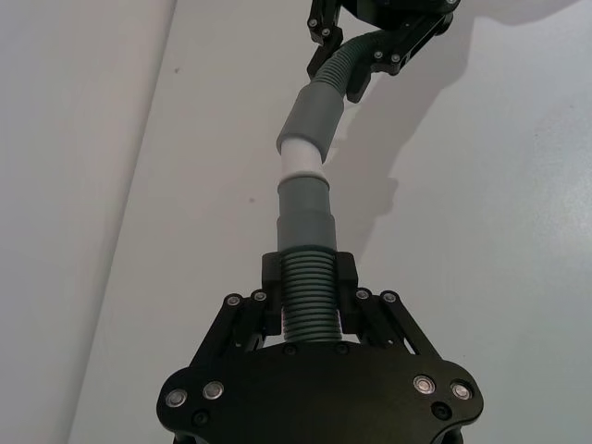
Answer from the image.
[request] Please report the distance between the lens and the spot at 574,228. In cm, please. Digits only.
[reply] 26.4
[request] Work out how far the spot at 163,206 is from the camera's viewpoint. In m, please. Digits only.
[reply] 0.379
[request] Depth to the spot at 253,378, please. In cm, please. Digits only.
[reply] 10.0
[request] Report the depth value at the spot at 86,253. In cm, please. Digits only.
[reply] 36.2
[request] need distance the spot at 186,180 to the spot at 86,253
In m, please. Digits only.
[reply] 0.123
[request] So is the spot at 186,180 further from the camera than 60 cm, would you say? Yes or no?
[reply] No.
